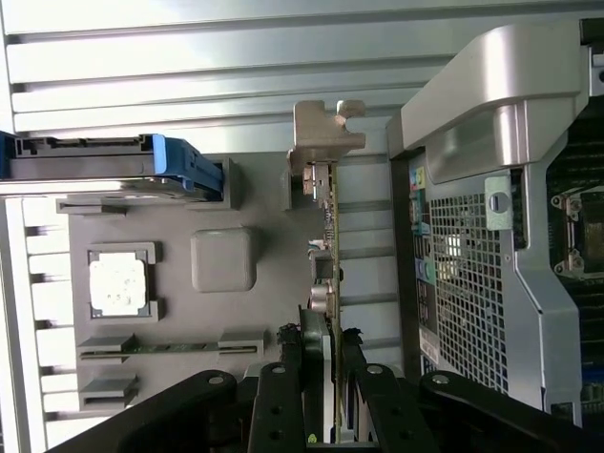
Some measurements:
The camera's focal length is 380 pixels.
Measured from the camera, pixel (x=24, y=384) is 31.8 cm away.
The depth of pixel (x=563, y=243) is 30.3 cm.
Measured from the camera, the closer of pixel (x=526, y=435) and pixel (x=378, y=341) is pixel (x=526, y=435).
